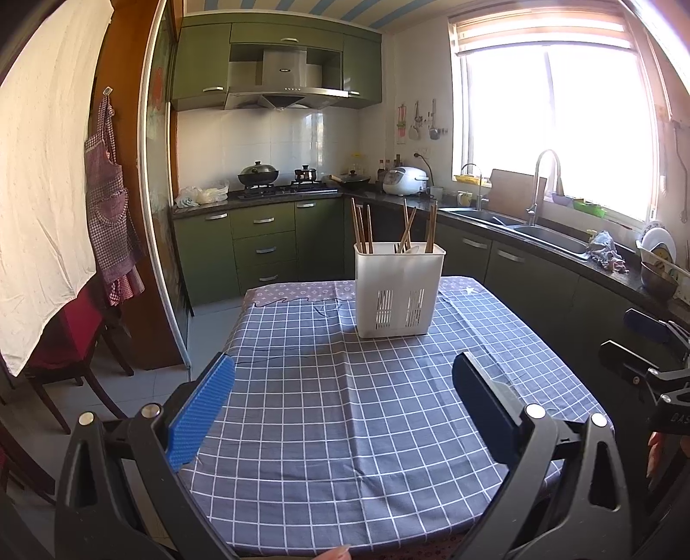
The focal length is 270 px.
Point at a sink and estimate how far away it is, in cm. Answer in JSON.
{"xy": [544, 235], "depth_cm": 102.8}
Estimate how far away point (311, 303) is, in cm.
58.1
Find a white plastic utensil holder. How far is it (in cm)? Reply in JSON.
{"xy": [399, 291], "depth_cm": 42.2}
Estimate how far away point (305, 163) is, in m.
2.255
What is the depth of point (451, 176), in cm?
167.9
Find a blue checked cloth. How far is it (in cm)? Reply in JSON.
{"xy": [367, 409], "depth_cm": 31.8}
